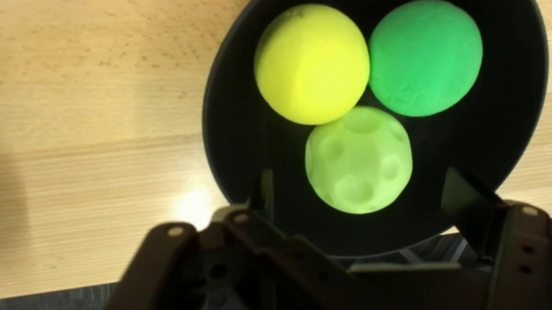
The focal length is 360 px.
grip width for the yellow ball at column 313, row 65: 0.06 metres
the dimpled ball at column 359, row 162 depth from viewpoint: 0.19 metres
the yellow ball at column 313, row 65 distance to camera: 0.17 metres
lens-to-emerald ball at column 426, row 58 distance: 0.17 metres
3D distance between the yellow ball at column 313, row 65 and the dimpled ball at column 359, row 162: 0.06 metres
